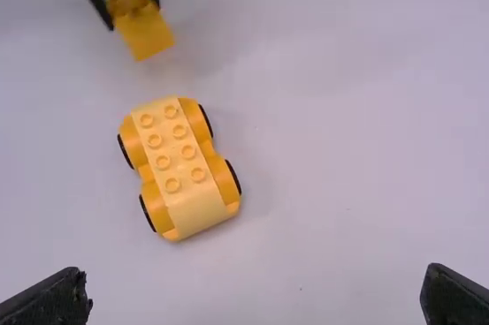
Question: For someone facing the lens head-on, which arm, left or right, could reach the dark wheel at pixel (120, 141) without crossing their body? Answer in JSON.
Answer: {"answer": "right"}

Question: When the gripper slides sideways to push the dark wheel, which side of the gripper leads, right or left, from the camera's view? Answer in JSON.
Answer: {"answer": "left"}

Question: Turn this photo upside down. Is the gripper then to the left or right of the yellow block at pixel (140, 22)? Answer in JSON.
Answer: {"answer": "left"}

